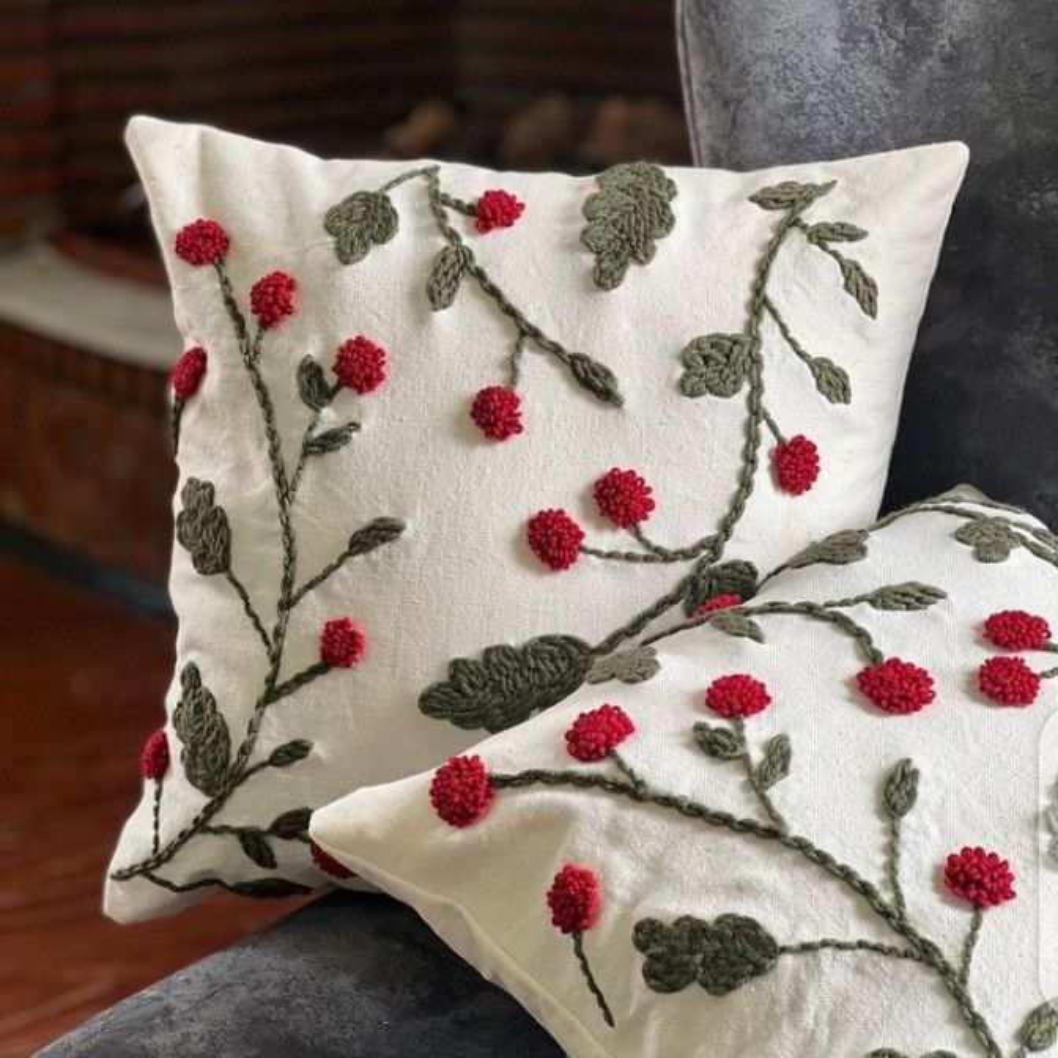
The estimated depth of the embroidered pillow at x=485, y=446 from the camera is 4.8 feet.
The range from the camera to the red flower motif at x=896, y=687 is 4.3 feet.
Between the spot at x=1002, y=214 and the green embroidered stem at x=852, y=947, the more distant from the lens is the spot at x=1002, y=214.
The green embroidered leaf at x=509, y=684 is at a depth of 4.7 feet.
